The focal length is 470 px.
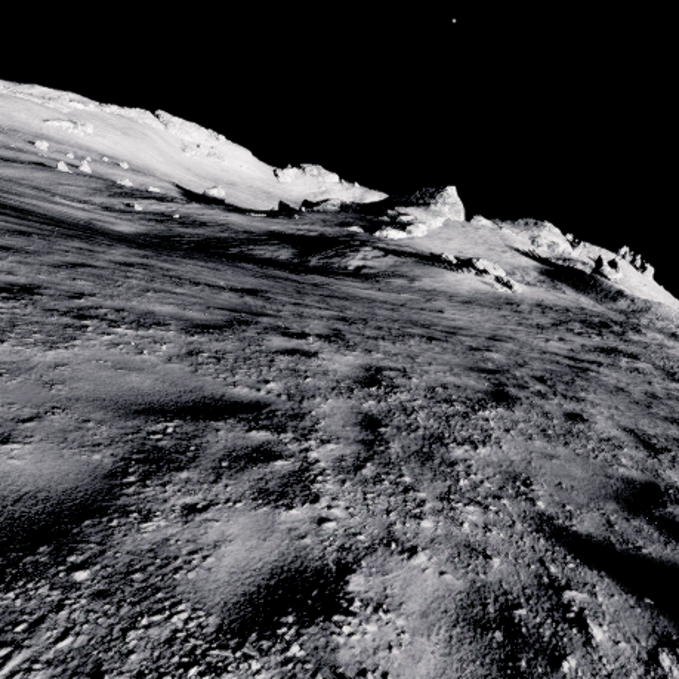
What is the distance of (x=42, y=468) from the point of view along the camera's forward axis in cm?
262

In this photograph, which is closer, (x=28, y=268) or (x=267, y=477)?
(x=267, y=477)

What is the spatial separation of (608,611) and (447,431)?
7.59ft

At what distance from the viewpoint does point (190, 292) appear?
813 centimetres

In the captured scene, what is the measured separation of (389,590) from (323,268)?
27.1 meters

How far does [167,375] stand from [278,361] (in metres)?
1.48

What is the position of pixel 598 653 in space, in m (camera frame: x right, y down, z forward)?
(1.26, 1.52, 2.20)

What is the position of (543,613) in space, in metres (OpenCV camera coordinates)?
(1.07, 1.43, 2.39)

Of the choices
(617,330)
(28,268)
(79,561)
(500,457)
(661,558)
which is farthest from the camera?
(617,330)

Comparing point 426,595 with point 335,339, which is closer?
point 426,595

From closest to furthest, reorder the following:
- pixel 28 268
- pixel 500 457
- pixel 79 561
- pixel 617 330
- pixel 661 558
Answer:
pixel 79 561 < pixel 661 558 < pixel 500 457 < pixel 28 268 < pixel 617 330

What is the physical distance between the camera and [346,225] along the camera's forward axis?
61417 mm

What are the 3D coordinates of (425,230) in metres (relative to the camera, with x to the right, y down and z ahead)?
(12.04, -15.22, 64.41)

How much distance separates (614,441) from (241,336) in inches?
200

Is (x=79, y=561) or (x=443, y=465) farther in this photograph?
(x=443, y=465)

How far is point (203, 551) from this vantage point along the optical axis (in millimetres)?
2301

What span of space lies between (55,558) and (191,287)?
6.93m

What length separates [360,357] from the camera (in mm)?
6771

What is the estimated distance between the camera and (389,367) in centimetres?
664

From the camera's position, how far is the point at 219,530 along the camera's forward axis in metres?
2.47

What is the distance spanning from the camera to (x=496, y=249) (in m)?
69.6

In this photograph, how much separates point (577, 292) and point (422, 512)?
60.0m

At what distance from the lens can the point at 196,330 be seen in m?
5.84
